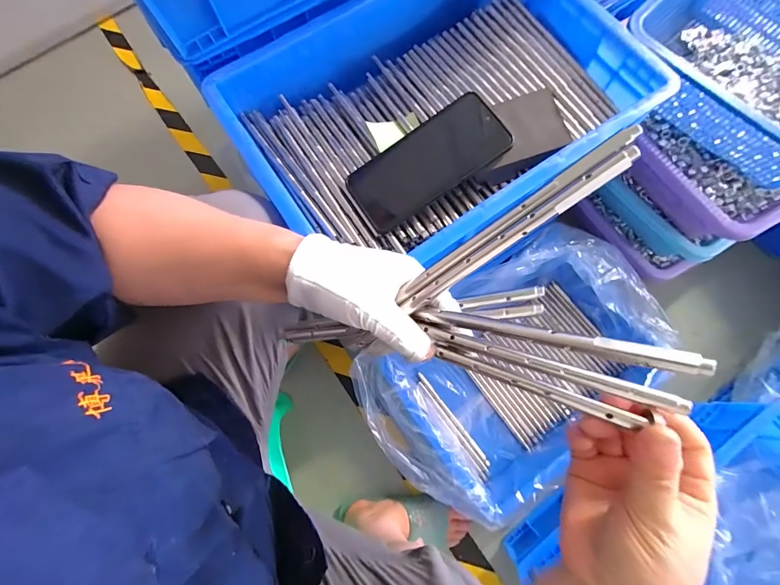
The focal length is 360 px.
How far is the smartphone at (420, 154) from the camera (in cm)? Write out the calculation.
Edges: (362, 210), (497, 116)
True span across the view ~ 16.9 cm
Span in pixels = sqrt((497 - 362)**2 + (210 - 116)**2) = 165 px
Depth = focal length * true span / span in pixels = 360 * 16.9 / 165 = 36.9 cm
